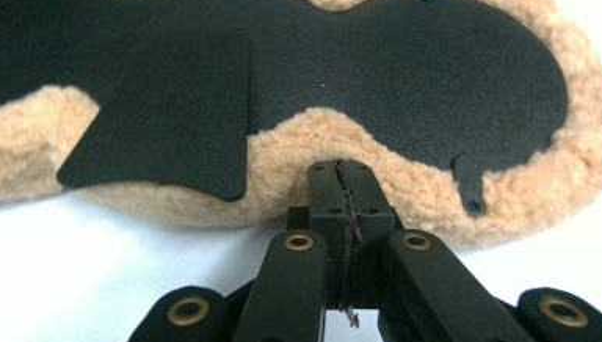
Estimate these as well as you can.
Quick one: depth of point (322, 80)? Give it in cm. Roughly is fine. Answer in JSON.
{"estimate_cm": 16}
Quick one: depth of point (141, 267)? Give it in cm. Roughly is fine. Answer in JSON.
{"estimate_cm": 13}
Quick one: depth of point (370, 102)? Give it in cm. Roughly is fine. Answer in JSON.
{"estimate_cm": 15}
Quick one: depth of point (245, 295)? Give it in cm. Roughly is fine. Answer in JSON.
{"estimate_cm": 7}
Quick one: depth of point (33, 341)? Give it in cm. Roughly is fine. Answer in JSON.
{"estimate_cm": 12}
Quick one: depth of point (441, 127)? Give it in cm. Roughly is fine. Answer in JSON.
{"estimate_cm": 14}
